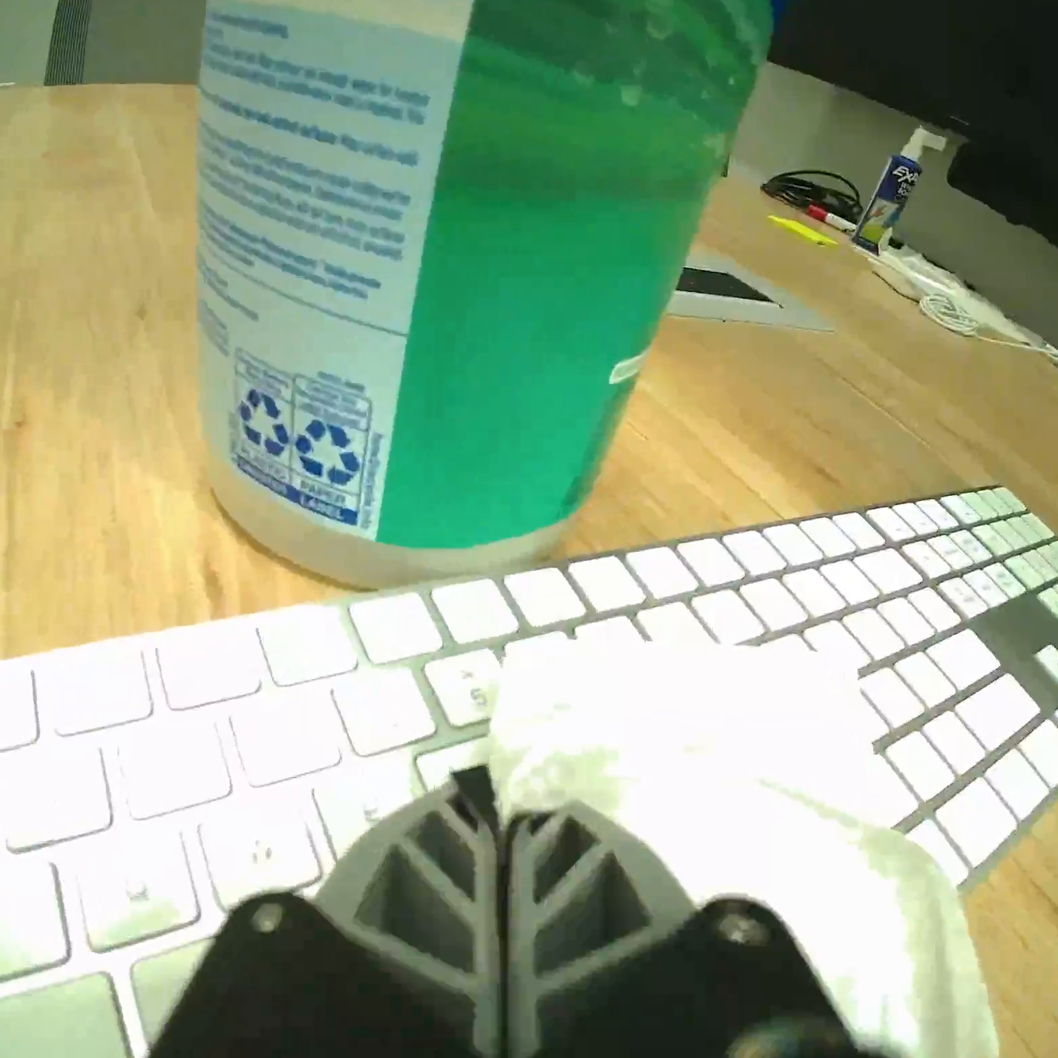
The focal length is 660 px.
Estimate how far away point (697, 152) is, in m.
0.108
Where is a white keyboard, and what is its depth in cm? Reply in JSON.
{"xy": [225, 738], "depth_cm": 11.3}
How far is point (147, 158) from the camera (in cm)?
37.1
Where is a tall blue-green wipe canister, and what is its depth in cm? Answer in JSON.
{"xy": [468, 250], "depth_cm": 10.2}
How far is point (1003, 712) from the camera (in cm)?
17.9
